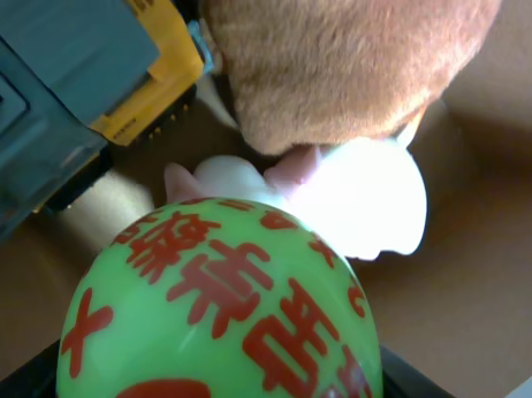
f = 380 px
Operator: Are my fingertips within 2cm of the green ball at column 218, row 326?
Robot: no
